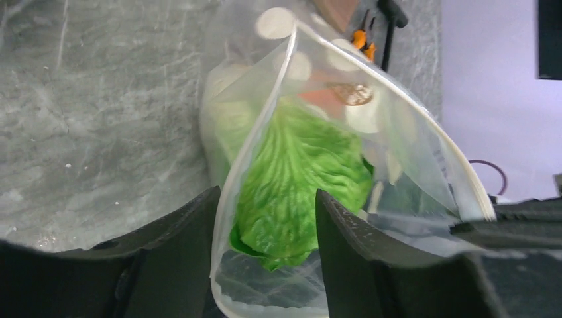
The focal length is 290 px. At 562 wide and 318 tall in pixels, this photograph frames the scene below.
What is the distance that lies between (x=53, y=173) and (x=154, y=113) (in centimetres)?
8.4

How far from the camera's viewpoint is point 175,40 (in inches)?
9.88

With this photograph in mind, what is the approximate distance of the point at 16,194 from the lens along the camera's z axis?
0.613ft

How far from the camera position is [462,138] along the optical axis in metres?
0.69

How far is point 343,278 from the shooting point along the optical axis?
0.09 meters

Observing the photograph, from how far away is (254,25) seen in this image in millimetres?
306

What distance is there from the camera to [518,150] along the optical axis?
61.0 centimetres

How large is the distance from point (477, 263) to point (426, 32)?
0.70m

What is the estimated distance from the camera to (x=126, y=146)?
9.04 inches

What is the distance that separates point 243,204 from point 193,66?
15.5cm

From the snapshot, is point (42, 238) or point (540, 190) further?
point (540, 190)

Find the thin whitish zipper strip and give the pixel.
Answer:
(431, 119)

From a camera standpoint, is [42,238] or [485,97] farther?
[485,97]

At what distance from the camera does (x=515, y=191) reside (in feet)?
2.07

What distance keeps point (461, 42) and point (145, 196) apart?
72.6 centimetres

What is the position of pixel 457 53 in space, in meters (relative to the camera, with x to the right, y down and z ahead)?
(0.409, -0.248, 0.653)

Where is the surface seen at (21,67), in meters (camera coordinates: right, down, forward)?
(-0.169, -0.061, 0.185)

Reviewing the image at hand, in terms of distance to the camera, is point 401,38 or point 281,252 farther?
point 401,38
